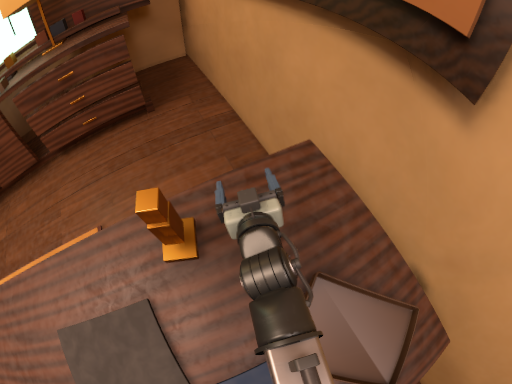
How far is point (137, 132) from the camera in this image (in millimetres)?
1409

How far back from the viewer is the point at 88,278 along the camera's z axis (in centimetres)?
45.9

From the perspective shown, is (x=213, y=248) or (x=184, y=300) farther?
(x=213, y=248)

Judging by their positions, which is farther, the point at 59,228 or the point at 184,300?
the point at 59,228

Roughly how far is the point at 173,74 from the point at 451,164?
2.250 meters

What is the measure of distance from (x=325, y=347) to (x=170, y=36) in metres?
2.700

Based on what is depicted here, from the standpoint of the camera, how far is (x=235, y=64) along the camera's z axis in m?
1.181

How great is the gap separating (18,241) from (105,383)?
151.4 cm

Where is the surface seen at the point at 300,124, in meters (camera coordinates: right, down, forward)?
(0.192, -0.292, 0.897)

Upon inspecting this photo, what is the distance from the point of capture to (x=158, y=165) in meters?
1.257

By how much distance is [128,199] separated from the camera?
1127mm

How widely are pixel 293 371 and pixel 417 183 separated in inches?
22.28

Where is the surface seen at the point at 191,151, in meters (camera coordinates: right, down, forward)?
(-0.408, -0.256, 1.321)

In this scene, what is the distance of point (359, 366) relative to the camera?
0.376 m

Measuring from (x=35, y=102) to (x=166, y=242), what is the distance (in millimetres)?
1464

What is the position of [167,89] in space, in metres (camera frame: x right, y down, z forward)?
(-0.796, -0.922, 1.699)

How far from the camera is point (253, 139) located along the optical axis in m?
1.389

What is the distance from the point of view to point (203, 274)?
50.1cm

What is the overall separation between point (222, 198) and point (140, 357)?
439 mm

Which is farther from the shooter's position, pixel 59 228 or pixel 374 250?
pixel 59 228

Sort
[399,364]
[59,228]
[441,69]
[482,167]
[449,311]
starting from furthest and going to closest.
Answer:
[59,228], [449,311], [399,364], [482,167], [441,69]

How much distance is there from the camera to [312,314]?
454mm

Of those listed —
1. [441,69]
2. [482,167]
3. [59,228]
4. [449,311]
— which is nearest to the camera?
[441,69]
